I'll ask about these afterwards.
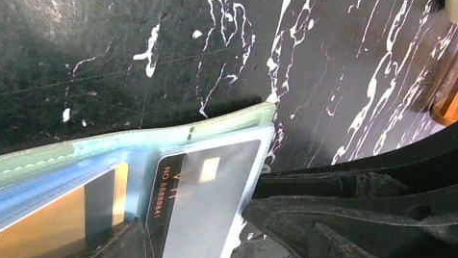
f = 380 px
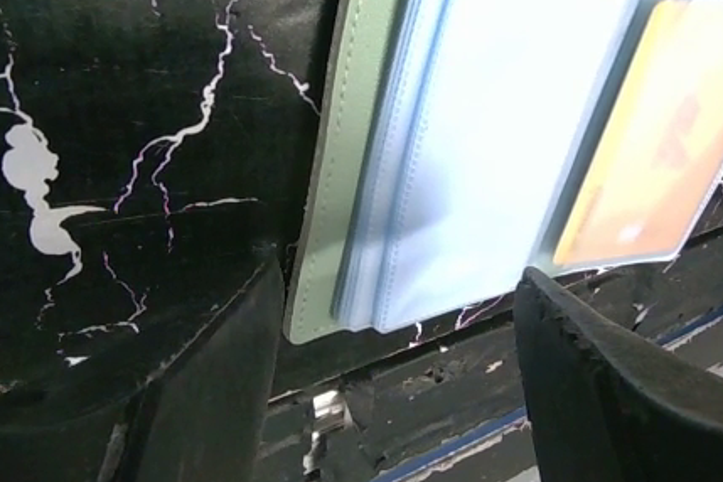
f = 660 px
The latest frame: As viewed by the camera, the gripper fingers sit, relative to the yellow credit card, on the left.
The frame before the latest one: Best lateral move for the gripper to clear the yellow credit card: right.
